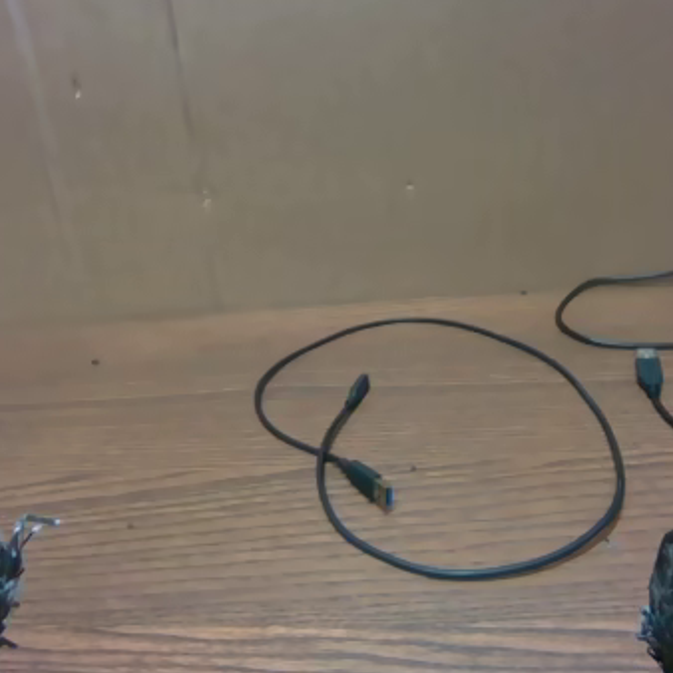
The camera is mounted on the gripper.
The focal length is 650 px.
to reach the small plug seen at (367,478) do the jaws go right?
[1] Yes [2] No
[1]
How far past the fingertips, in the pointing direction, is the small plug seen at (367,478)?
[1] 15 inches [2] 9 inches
[2]
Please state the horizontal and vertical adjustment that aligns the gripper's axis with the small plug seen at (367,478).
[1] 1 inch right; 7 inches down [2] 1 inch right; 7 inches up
[1]
